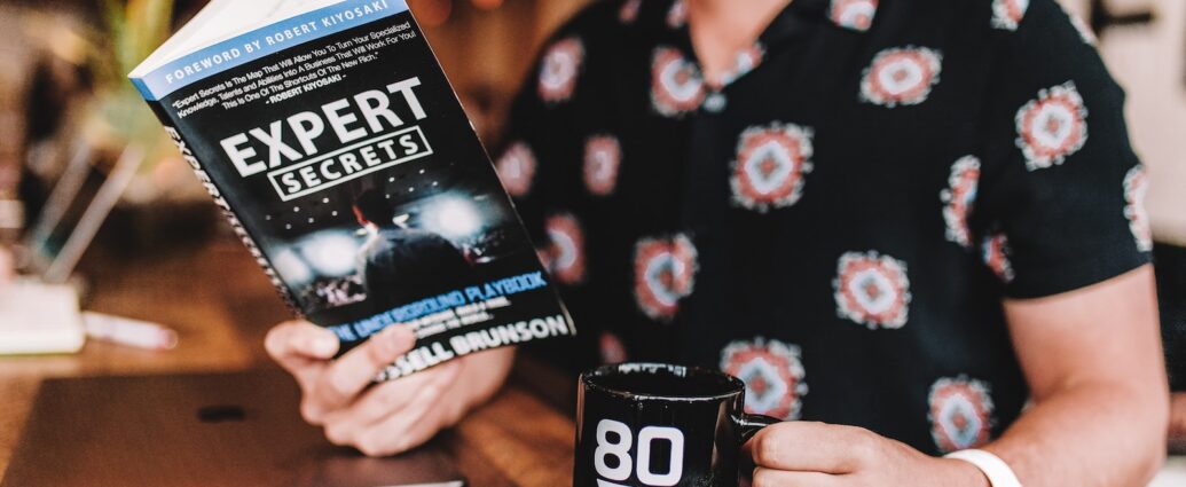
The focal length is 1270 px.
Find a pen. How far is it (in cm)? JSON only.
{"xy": [128, 332], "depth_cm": 120.6}
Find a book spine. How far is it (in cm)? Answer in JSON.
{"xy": [222, 203], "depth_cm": 77.6}
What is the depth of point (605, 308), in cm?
128.7
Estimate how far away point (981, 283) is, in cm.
102.7
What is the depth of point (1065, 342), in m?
0.909
